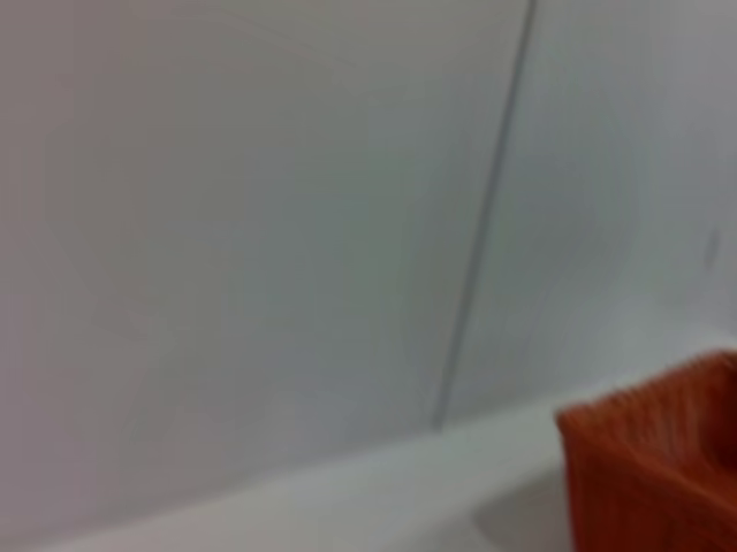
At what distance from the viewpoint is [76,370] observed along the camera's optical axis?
361mm

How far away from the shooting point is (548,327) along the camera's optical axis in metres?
0.626

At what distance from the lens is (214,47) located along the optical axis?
0.356 metres

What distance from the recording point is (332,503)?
0.459m

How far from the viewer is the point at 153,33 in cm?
33.6

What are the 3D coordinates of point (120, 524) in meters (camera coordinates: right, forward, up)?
(-0.138, 0.406, -0.141)

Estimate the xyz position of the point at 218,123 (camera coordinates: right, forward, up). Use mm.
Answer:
(-75, 369, 82)

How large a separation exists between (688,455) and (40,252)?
467 mm

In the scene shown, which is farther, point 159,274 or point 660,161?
point 660,161

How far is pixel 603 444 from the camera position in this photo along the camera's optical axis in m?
0.378

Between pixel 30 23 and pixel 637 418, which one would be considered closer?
pixel 30 23

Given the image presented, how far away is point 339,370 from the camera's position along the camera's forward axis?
476 millimetres

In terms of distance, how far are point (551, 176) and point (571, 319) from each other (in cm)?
15.2

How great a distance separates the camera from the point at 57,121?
0.319 meters

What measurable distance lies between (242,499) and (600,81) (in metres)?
0.417

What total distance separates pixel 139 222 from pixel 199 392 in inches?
4.35

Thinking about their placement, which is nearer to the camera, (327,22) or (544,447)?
(327,22)
